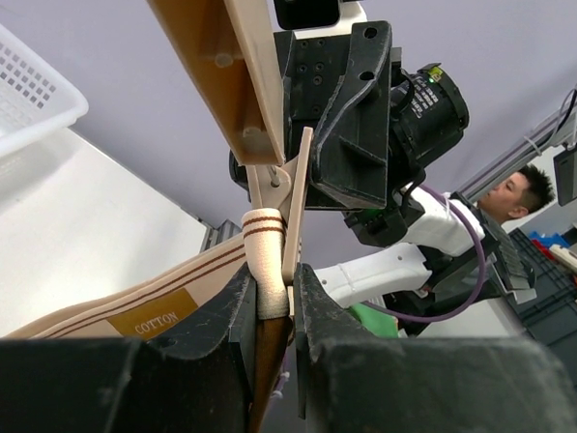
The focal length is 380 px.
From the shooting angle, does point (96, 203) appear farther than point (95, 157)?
No

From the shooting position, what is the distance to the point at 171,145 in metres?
0.683

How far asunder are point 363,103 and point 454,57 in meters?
0.509

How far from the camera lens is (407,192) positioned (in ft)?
1.150

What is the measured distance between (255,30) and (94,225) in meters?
0.496

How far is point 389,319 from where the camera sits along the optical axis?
2.795 feet

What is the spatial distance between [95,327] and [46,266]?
1.010 feet

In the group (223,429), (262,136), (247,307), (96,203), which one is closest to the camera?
(223,429)

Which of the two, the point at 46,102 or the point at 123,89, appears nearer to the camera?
the point at 46,102

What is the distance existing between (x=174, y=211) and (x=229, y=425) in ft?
2.067

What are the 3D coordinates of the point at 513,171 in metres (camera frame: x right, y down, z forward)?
(0.413, -0.082, 0.686)

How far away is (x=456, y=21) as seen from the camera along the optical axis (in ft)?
1.920

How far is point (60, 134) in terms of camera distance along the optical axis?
1.923 ft

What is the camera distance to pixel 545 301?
6.742 feet

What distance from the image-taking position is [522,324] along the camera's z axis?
2.056 m

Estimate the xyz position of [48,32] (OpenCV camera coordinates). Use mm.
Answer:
(-367, -282, 586)

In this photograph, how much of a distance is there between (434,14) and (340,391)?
67.2cm

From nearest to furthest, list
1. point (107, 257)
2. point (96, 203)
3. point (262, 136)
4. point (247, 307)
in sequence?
point (247, 307) < point (262, 136) < point (107, 257) < point (96, 203)

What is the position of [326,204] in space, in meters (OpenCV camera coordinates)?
(0.020, -0.006, 0.199)

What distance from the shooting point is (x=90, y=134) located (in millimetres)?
666

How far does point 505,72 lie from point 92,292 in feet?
2.310

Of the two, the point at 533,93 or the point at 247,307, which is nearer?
the point at 247,307

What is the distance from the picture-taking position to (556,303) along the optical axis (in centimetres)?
200.7
